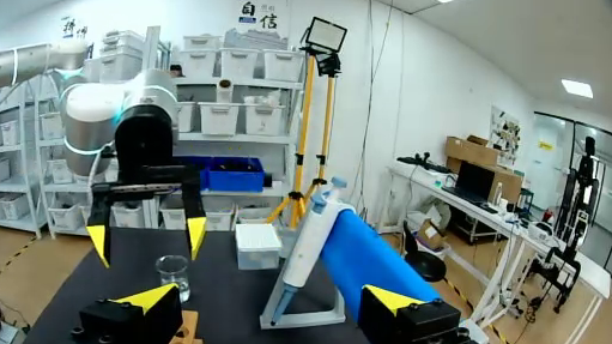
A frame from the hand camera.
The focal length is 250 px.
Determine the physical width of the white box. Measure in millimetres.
108 millimeters

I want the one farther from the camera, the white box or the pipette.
the white box

